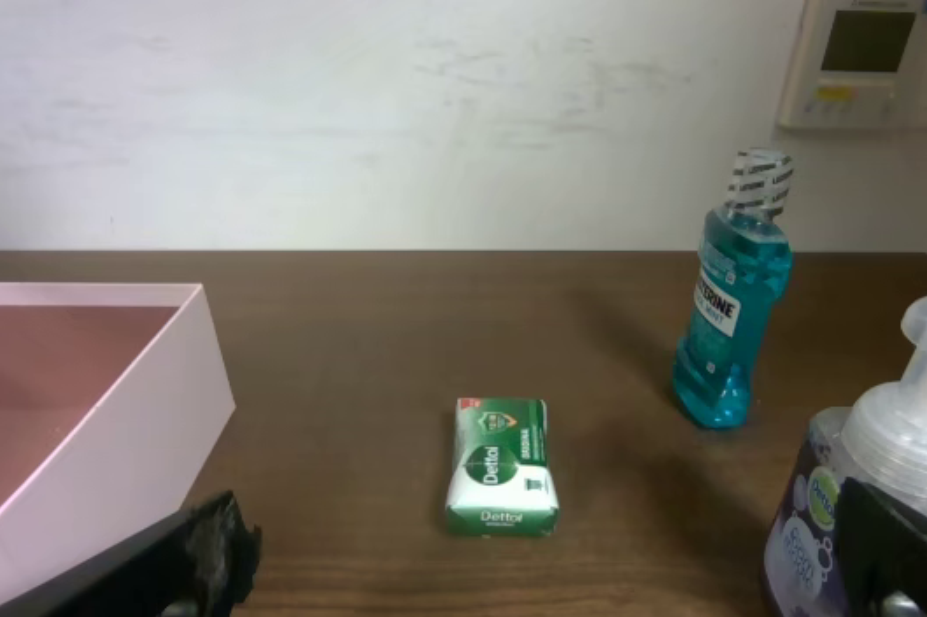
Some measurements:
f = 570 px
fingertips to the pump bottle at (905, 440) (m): 0.166
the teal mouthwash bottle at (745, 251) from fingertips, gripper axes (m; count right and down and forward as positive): 0.130, 0.032, 0.243
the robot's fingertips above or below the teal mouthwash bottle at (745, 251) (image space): below
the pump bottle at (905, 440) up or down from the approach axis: down
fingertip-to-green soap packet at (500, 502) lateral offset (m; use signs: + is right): -0.009
